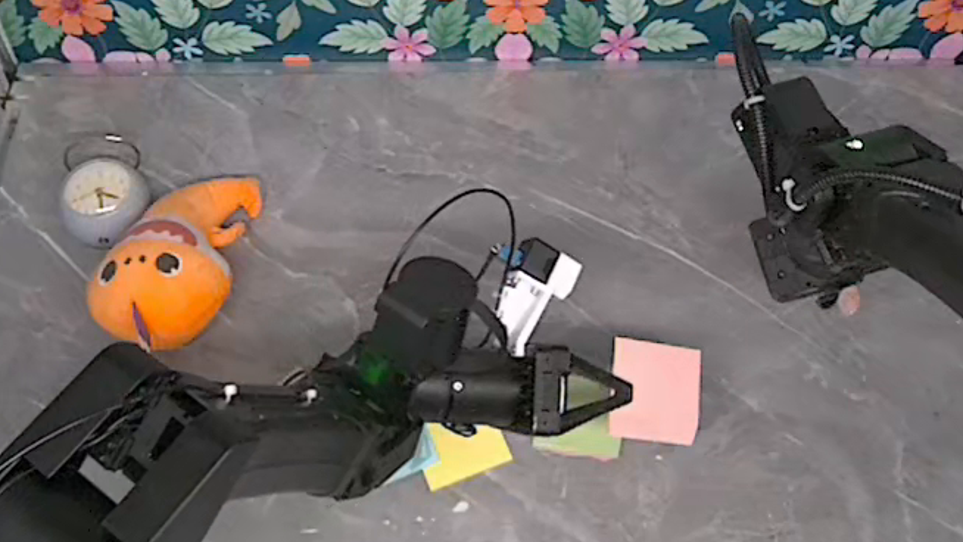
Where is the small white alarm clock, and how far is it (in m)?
(103, 186), 1.069 m
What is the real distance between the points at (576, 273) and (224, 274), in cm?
33.7
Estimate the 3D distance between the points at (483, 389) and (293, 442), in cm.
20.8
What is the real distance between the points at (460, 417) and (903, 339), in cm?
46.9
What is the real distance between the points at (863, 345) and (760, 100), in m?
0.352
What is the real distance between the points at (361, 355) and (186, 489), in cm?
26.3
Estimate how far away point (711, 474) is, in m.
0.927
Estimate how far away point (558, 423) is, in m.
0.801
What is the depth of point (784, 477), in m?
0.931
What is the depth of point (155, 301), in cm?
94.1
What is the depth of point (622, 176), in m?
1.129
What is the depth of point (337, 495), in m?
0.681
